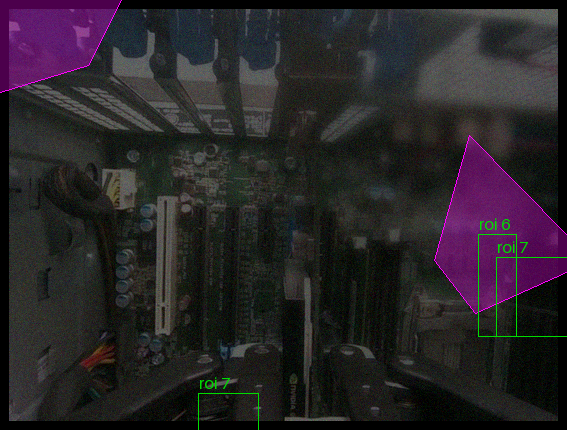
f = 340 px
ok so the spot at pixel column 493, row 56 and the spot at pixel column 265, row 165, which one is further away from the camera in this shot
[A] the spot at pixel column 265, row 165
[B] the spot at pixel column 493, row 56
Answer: [A] the spot at pixel column 265, row 165
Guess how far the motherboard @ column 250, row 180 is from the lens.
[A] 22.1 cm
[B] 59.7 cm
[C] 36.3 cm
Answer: [A] 22.1 cm
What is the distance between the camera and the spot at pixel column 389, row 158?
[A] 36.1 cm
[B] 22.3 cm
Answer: [B] 22.3 cm
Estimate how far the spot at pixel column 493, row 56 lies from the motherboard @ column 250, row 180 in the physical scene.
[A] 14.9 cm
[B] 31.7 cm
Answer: [A] 14.9 cm
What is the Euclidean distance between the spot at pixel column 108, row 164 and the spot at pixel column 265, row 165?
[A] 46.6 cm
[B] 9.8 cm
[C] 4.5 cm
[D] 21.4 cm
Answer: [B] 9.8 cm
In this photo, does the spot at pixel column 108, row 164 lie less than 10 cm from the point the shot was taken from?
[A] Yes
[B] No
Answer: [B] No
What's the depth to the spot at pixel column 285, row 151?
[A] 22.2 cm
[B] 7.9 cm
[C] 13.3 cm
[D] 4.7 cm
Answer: [A] 22.2 cm
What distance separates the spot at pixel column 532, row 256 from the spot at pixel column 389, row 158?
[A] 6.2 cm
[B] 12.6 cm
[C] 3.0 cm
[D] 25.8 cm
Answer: [B] 12.6 cm
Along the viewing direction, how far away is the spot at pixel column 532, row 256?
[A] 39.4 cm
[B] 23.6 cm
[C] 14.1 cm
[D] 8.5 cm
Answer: [B] 23.6 cm
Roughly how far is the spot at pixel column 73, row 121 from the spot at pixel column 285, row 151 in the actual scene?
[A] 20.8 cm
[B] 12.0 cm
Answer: [B] 12.0 cm
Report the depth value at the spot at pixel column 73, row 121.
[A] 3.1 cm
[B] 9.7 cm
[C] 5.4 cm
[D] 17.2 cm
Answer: [D] 17.2 cm
